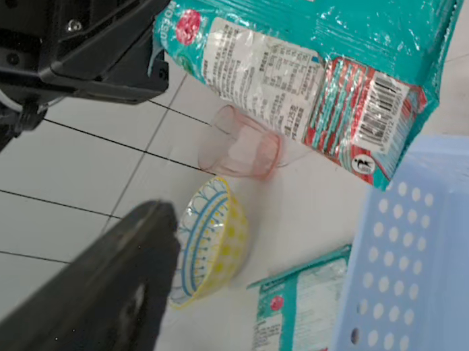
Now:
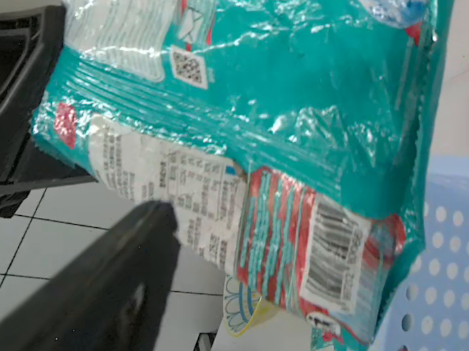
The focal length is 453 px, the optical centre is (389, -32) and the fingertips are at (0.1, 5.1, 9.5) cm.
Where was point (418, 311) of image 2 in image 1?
[376, 272]
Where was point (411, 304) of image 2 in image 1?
[371, 264]
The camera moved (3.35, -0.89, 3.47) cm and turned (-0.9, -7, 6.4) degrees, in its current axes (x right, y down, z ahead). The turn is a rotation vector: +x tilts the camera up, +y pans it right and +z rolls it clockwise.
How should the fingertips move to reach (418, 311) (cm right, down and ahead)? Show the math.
Same point in image 1: (376, 272)
Lens distortion: small
Without the rotation = (376, 272) rotated by (0.9, 7, -6.4) degrees = (465, 261)
Disparity in y = 261 − 311 = -50 px
Pixels from centre = 261 − (-32) = 293 px
Depth = (focal length × move down − pixels from centre × move ahead) ÷ disparity = (453 × (-0.89) − 293 × 3.47) ÷ (-50) = (-403.17 − 1016.71) ÷ (-50) = -1419.88 ÷ (-50) = 28.4 cm
Right of the camera ≈ 1.8 cm
Down from the camera ≈ 20.1 cm
From the fingertips = (right, down, depth) − fingertips = (1.8, 20.1, 28.4) − (0.1, 5.1, 9.5) = (1.7, 15.0, 18.9) cm
Between the fingers? no
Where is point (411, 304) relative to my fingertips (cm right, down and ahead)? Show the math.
Same point in image 1: (371, 264)
Lens distortion: small
Without the rotation = (371, 264) rotated by (0.9, 7, -6.4) degrees = (459, 253)
Disparity in y = 253 − 304 = -51 px
Pixels from centre = 253 − (-32) = 285 px
Depth = (focal length × move down − pixels from centre × move ahead) ÷ disparity = (453 × (-0.89) − 285 × 3.47) ÷ (-51) = (-403.17 − 988.95) ÷ (-51) = -1392.12 ÷ (-51) = 27.3 cm
Right of the camera ≈ 1.4 cm
Down from the camera ≈ 18.9 cm
From the fingertips = (right, down, depth) − fingertips = (1.4, 18.9, 27.3) − (0.1, 5.1, 9.5) = (1.3, 13.8, 17.8) cm
Between the fingers? no
